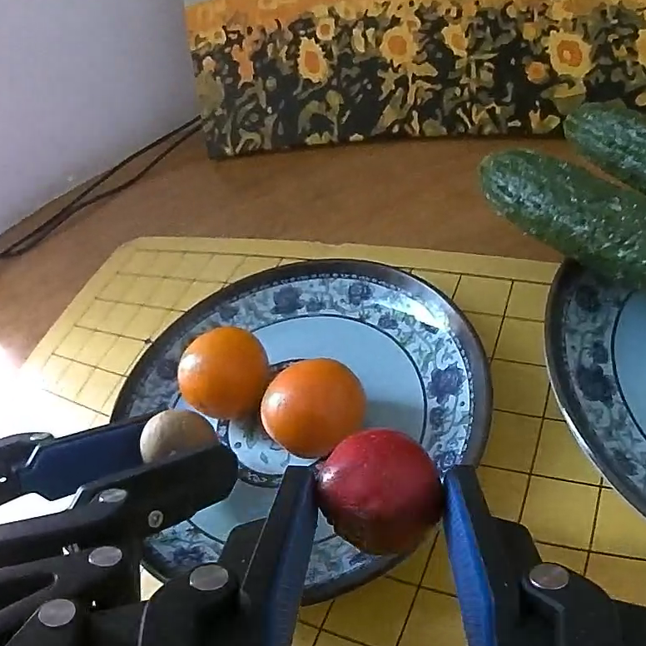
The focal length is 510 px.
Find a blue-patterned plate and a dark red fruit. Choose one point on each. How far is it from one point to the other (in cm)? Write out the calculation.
Blue-patterned plate: at (415, 355), depth ~ 19.2 cm
Dark red fruit: at (379, 486), depth ~ 11.0 cm
Difference across the image ~ 3.1 cm
Depth difference = 19.2 - 11.0 = 8.2 cm
Total distance = sqrt(difference across the image**2 + depth difference**2) = sqrt(3.1**2 + 8.2**2) = 8.8 cm
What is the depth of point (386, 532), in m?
0.109
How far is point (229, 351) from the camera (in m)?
0.175
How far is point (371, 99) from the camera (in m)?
0.318
